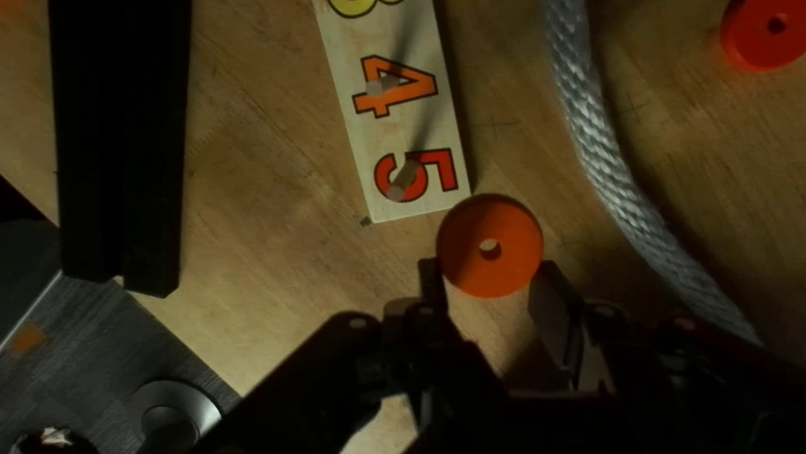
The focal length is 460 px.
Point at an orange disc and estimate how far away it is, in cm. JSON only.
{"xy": [491, 235], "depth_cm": 15.6}
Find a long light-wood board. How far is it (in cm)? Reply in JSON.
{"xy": [379, 33], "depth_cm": 21.4}
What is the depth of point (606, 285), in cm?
24.9
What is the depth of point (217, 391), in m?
1.48
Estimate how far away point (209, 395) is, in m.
1.48
